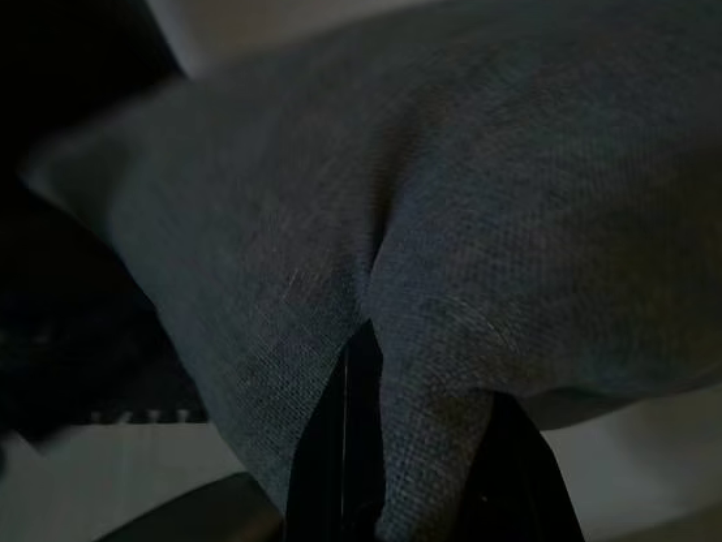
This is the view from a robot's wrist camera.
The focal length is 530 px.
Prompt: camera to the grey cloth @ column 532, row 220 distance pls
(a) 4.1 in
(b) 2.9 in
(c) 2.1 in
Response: b

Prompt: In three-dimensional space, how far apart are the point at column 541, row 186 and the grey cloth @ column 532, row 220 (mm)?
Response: 6 mm

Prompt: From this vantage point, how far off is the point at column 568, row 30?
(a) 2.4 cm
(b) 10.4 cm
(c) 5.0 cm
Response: b

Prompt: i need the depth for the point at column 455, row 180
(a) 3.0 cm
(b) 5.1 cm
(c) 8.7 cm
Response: c

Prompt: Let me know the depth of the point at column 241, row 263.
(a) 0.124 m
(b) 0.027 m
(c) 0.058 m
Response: a

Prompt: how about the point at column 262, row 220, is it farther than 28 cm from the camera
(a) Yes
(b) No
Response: b

